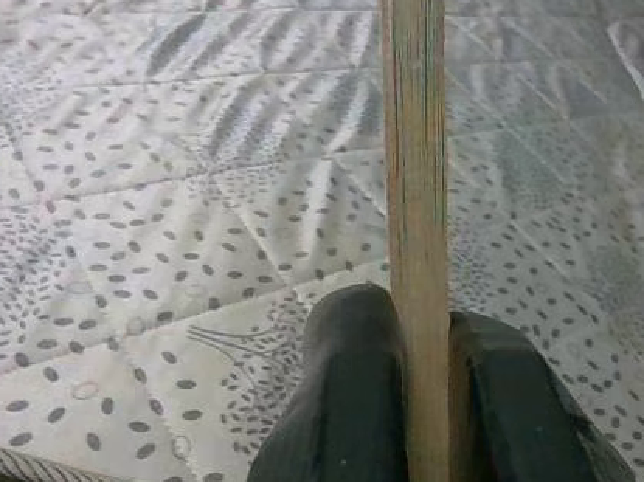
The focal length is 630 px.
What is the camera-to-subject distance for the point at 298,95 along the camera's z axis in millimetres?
512

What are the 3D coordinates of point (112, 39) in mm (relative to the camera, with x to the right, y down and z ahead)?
(-155, -150, 499)

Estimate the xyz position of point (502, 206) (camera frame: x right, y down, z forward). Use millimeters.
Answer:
(140, -26, 482)

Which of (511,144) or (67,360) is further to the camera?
(511,144)

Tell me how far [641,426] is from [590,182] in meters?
0.26

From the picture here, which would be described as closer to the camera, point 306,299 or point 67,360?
point 67,360

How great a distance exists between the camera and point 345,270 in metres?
0.39

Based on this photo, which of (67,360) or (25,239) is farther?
(25,239)

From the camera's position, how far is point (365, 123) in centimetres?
50.9

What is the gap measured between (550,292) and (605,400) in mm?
86

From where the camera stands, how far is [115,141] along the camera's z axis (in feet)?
1.37

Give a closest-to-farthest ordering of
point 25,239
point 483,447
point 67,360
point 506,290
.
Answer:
point 483,447
point 67,360
point 25,239
point 506,290

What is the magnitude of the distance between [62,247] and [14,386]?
0.282 feet

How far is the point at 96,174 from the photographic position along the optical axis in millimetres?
393

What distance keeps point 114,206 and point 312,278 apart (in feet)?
0.40

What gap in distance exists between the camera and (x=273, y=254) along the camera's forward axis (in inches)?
15.01

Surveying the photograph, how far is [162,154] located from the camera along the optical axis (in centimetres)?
42.0

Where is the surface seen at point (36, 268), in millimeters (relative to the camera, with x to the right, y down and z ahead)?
(-144, 15, 334)

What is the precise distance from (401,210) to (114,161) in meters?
0.34

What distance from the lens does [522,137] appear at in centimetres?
57.0

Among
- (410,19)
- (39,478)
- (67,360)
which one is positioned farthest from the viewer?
(67,360)

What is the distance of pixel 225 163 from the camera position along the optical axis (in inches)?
16.91

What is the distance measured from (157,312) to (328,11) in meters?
0.41
